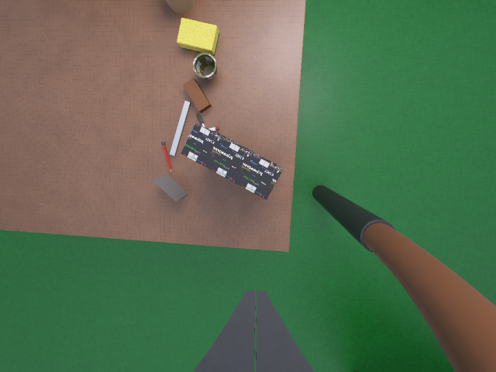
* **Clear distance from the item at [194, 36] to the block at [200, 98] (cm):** 6.9 centimetres
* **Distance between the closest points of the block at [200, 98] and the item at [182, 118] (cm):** 0.9 centimetres
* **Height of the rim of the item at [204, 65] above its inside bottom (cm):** 4.5 centimetres
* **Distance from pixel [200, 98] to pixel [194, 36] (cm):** 14.6 centimetres
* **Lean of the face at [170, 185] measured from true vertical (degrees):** 11 deg
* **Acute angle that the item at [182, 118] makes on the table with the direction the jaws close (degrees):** 72 deg
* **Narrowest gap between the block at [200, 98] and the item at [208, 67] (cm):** 1.6 centimetres
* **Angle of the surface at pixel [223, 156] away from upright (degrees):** 90 deg
